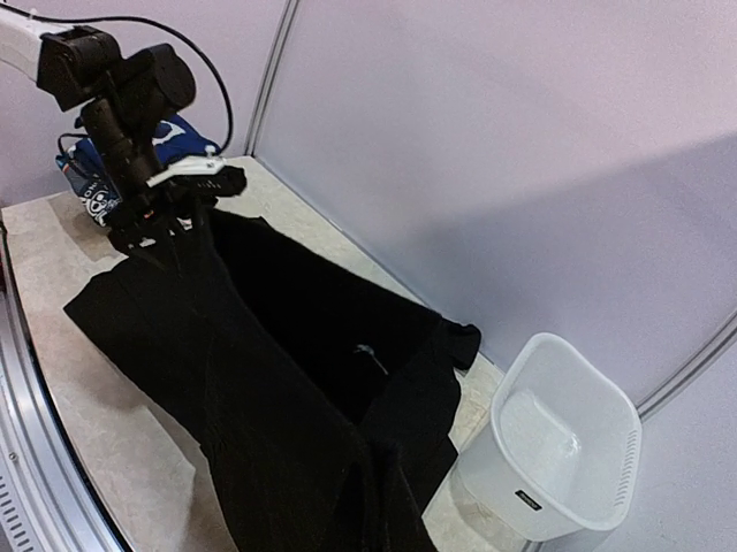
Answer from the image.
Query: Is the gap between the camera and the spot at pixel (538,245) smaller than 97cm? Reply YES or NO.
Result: YES
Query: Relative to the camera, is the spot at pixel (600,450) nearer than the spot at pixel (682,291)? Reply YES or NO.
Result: NO
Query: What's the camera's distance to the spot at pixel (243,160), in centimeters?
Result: The depth is 104.6cm.
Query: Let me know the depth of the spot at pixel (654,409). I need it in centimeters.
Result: The depth is 57.4cm.
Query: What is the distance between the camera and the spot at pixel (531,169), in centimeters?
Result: Estimated at 64.5cm.
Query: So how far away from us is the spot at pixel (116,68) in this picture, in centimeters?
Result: 27.8cm.
